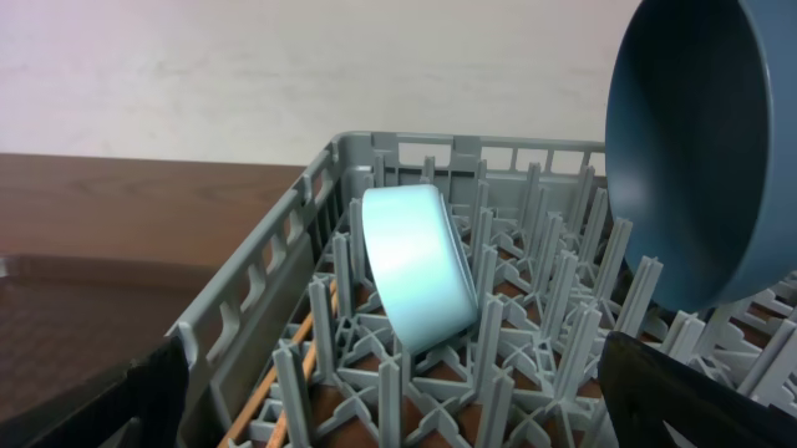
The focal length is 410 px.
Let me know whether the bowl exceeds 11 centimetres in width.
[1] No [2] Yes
1
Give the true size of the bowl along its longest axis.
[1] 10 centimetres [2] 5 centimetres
1
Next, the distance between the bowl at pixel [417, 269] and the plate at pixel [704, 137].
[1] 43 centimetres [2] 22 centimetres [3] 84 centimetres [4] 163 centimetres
2
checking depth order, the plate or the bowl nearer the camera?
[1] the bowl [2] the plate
1
